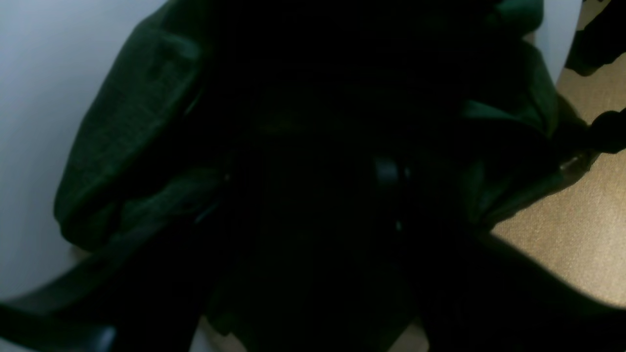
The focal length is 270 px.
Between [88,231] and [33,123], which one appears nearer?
[88,231]

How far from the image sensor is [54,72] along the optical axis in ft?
0.719

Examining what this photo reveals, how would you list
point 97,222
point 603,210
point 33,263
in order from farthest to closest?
point 603,210
point 33,263
point 97,222

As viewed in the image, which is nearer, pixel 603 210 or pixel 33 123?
pixel 33 123

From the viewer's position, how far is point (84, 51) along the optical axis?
21.9 centimetres

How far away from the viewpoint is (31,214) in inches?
7.88

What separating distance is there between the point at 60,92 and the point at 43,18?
3.12 inches

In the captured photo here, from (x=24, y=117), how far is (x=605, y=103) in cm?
145.4

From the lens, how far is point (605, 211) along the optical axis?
0.874m

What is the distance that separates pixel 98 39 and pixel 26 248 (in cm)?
17.4

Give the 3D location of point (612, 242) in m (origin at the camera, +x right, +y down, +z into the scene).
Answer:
(0.975, 0.210, 0.860)

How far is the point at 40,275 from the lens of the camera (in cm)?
19.1

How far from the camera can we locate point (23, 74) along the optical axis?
0.730 feet

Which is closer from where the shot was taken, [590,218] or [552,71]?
[552,71]

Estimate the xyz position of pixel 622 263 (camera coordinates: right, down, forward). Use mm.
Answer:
(999, 279, 849)

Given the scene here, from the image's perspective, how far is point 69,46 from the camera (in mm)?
221

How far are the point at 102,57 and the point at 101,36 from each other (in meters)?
0.020

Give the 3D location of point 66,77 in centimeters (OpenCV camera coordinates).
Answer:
(-20.9, -8.5, 21.7)

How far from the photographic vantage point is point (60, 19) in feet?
0.744

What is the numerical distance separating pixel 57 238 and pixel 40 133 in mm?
89

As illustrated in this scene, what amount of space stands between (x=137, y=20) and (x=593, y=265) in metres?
1.303

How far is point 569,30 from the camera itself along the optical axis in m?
0.186

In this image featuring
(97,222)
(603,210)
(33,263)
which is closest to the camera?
(97,222)
